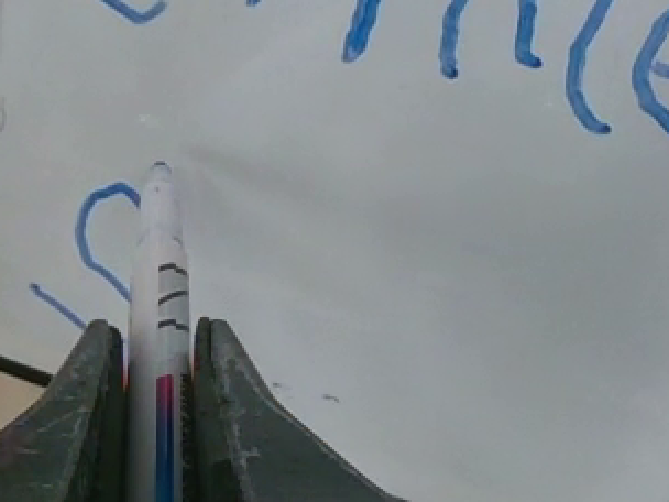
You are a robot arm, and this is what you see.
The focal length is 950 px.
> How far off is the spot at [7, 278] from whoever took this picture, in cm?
~23.7 cm
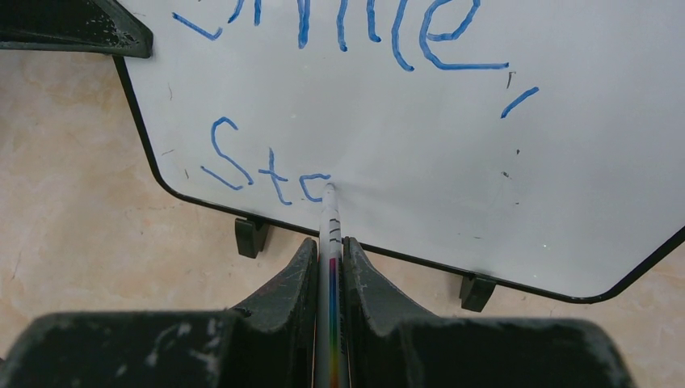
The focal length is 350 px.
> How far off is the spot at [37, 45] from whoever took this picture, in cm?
~16.4 cm
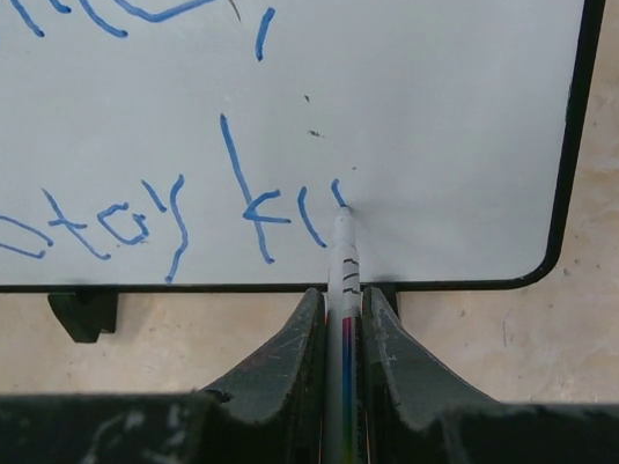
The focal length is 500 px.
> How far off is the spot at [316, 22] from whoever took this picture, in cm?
~15.9 cm
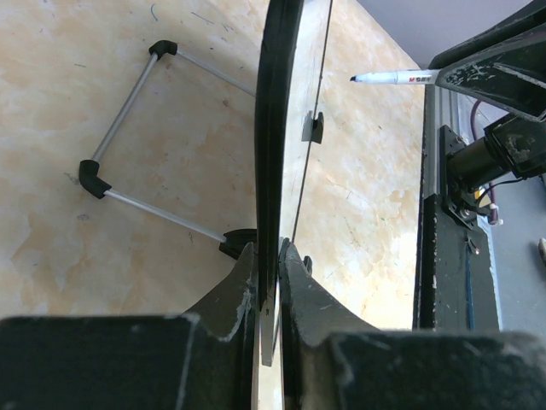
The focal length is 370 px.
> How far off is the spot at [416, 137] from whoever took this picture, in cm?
~55.0 cm
